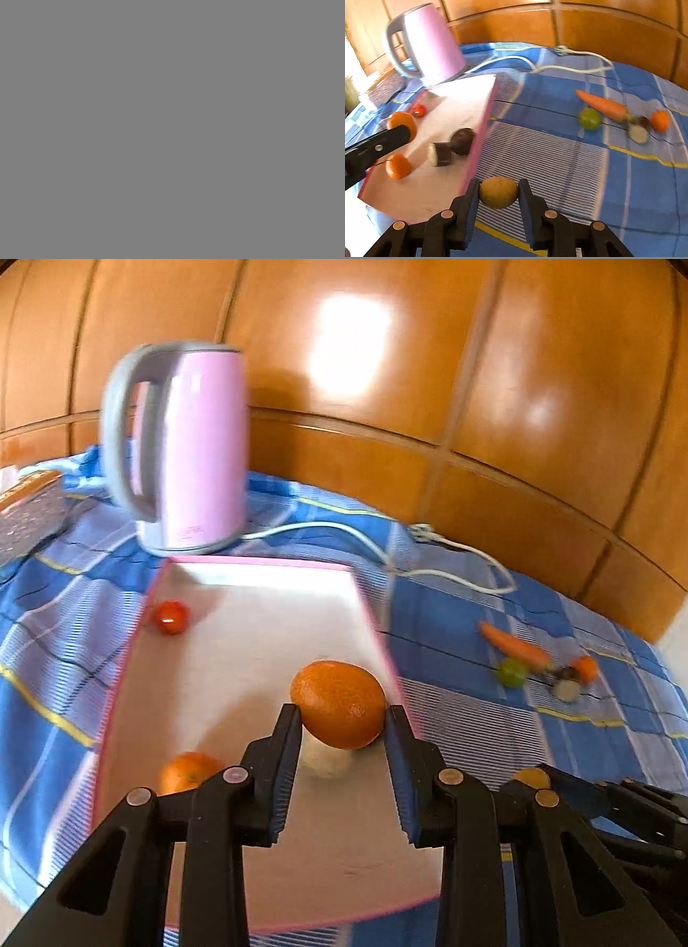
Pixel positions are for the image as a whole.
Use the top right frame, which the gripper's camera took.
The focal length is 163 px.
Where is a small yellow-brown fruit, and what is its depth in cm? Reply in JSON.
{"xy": [498, 192], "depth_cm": 10.6}
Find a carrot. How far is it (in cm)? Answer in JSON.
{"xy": [600, 105], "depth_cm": 22.6}
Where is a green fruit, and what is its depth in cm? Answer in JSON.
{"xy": [589, 118], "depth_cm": 20.5}
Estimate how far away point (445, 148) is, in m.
0.203
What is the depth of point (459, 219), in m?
0.076
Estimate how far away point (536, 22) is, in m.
0.372
